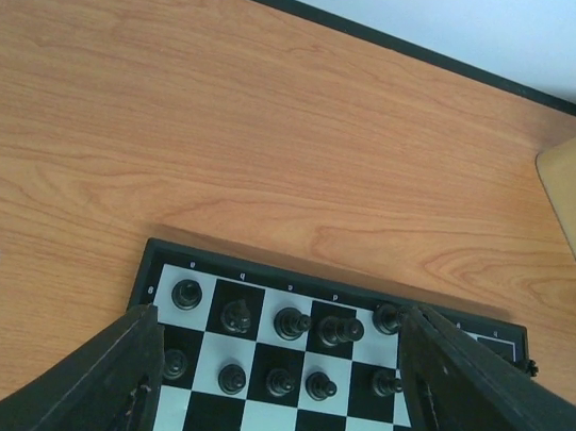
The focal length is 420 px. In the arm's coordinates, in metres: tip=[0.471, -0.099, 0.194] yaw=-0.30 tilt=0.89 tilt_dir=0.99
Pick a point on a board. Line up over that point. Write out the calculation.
Board: at (193, 402)
Spot straight below the gripper: (193, 350)
Offset right in the image ≈ 0.002 m
Offset up in the image ≈ -0.028 m
Image right, in the arm's axes = (cos(yaw), sin(yaw)) = (cos(-0.30), sin(-0.30)) = (0.955, -0.296)
Image up, in the arm's axes = (-sin(yaw), cos(yaw)) = (0.296, 0.955)
Move = offset right × image right + offset up × image up = 0.002 × (0.955, -0.296) + (-0.028) × (0.296, 0.955) = (-0.006, -0.027) m
Goal = tip + move = (0.471, -0.099) + (-0.006, -0.027) = (0.465, -0.126) m
Length of the move = √((-0.006)² + (-0.027)²) = 0.028 m
Lined up before the move (within 0.02 m)? 0.028 ≥ 0.02, so no
